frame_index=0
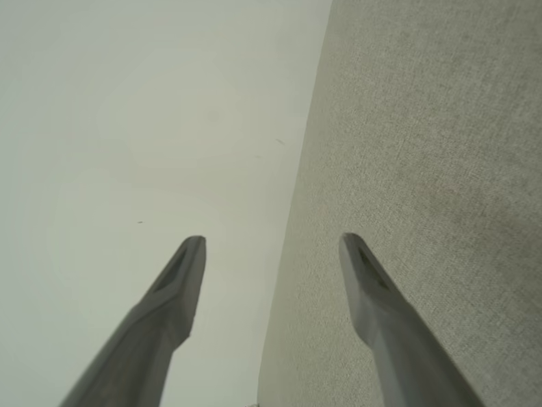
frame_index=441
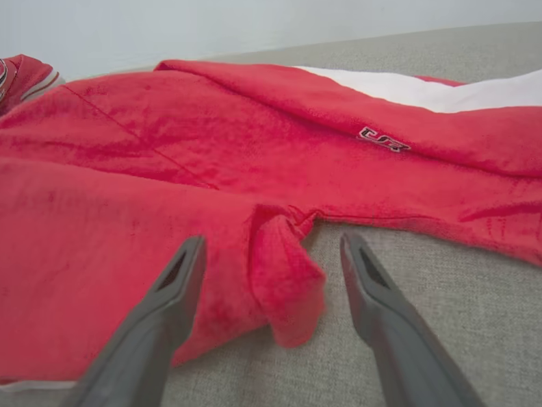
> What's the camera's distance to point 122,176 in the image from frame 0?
Somewhere near 652 mm.
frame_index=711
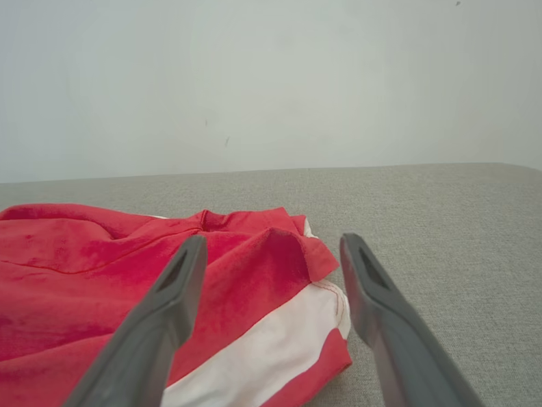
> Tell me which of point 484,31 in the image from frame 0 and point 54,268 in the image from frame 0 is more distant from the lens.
Point 54,268 in the image from frame 0 is deeper.
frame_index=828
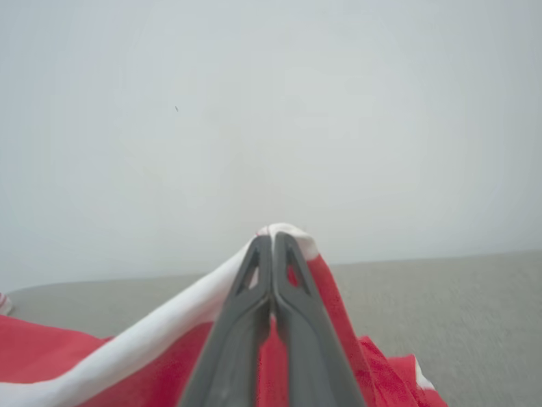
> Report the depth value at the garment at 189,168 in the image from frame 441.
215 mm or so.
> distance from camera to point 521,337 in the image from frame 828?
Point 521,337 in the image from frame 828 sits about 263 mm away.
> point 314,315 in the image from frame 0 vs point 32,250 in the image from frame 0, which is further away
Point 32,250 in the image from frame 0.
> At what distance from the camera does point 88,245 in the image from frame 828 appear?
I'd say 792 mm.
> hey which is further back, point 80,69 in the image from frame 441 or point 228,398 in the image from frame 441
The more distant is point 80,69 in the image from frame 441.
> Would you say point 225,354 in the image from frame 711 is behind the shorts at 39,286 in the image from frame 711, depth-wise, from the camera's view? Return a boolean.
False
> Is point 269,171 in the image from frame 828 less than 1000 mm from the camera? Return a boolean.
True
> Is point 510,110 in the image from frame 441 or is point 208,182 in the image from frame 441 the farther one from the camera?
Looks like point 208,182 in the image from frame 441.
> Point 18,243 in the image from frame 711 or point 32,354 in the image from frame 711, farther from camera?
That's point 18,243 in the image from frame 711.
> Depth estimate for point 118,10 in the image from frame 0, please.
About 530 mm.
